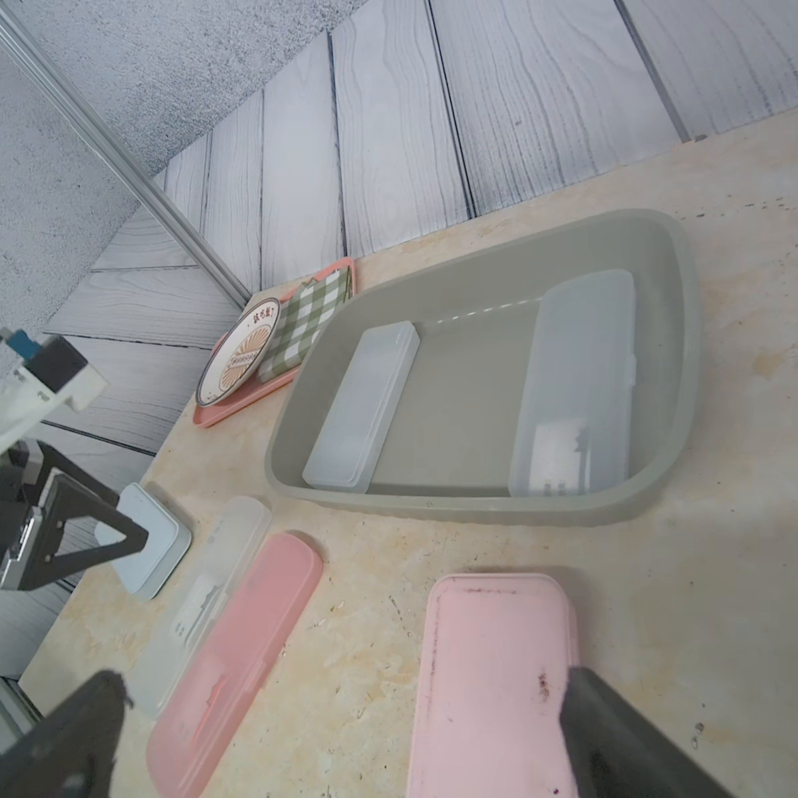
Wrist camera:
Along where the gripper points, the separation between its tips and the pale pink pencil case at <200, 719> is 0.168 meters.
With the gripper as reference, the pale pink pencil case at <200, 719> sits to the left.
The gripper, to aim squarely at the pale pink pencil case at <200, 719>, must move in the image down.
